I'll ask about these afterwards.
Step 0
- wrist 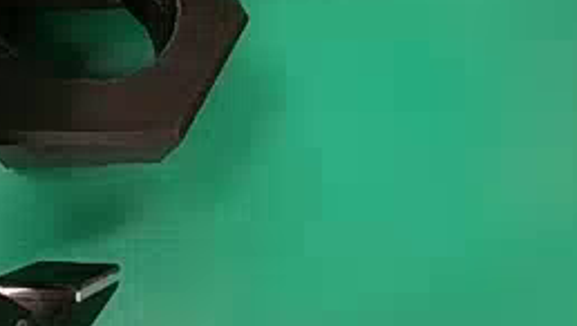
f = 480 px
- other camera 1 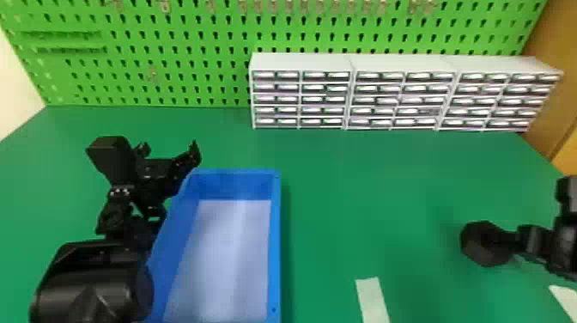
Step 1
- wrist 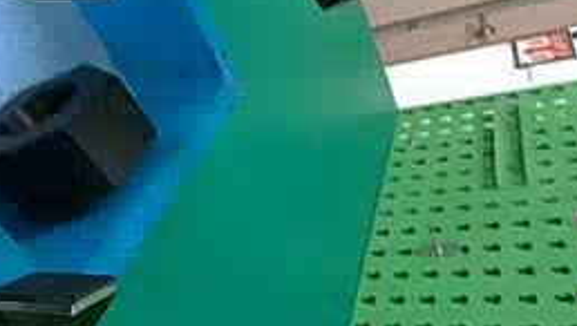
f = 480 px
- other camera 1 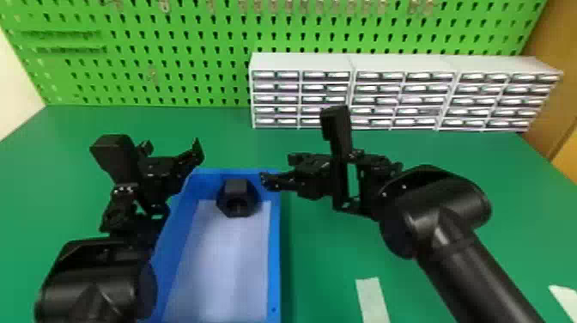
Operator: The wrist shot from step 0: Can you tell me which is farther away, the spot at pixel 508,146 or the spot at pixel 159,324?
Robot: The spot at pixel 508,146
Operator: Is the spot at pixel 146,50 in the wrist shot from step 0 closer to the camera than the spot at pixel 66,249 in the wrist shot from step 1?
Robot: Yep
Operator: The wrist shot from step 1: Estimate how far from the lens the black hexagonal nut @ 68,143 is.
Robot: 27.1 cm
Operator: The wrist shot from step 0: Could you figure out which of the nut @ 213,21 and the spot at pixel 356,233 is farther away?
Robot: The spot at pixel 356,233
